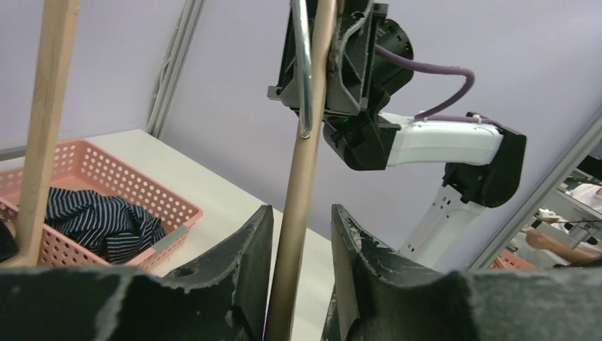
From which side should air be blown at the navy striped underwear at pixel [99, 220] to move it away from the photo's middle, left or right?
right
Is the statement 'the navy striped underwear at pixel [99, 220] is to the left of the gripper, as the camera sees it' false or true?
true
